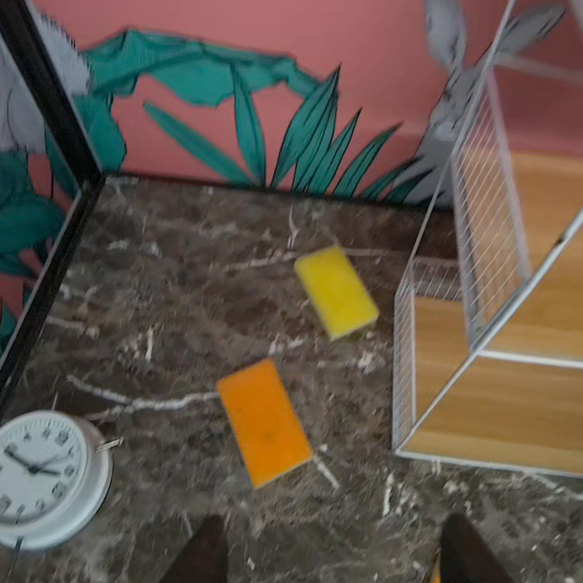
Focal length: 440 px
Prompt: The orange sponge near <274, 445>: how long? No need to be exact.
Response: ~116 mm

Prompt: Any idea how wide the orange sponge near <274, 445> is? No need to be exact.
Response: ~67 mm

